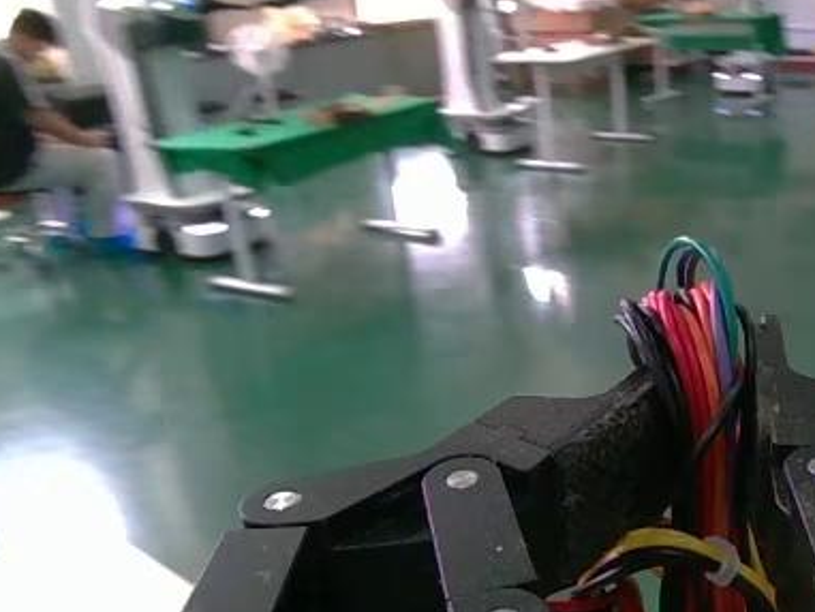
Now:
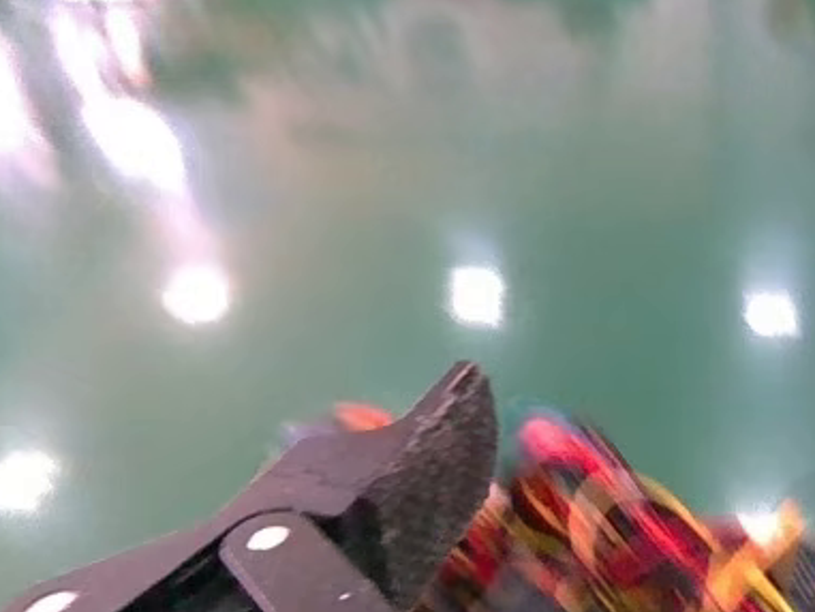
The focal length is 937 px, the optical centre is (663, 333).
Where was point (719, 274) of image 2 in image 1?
out of view
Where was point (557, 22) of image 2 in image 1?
out of view
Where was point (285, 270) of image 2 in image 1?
hidden
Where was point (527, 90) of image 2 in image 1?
out of view
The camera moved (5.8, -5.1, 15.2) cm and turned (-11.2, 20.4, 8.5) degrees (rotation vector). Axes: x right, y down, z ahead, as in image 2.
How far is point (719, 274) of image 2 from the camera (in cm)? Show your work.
In image 1: out of view, so can't triangulate
Depth by eye ≈ 237.2 cm
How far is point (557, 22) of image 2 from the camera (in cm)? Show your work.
In image 1: out of view, so can't triangulate
Depth by eye ≈ 383.5 cm
